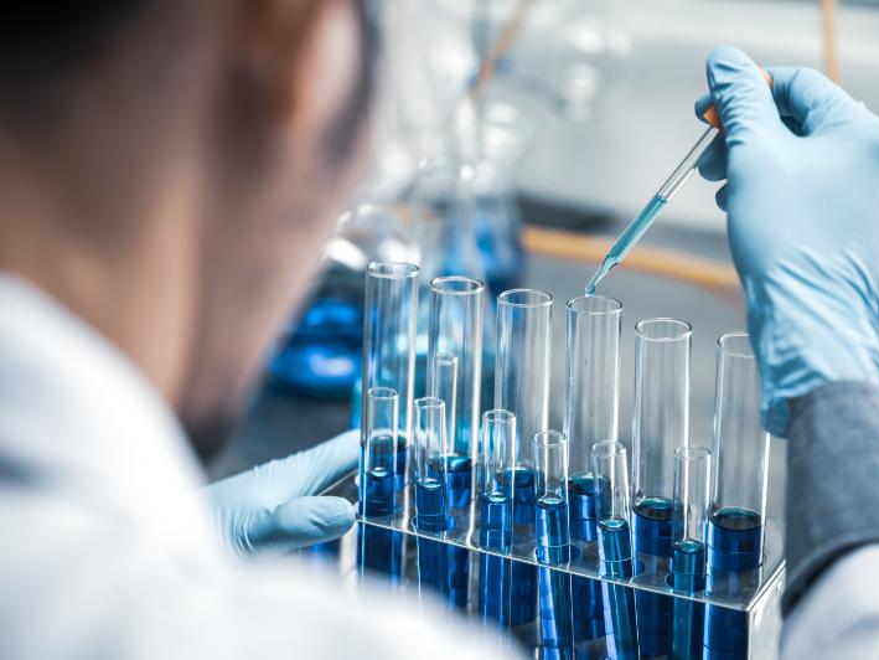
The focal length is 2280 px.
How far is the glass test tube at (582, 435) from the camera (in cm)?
86.3
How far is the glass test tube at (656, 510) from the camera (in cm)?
85.0
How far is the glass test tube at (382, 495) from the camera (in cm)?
89.1
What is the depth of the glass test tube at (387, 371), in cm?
89.8
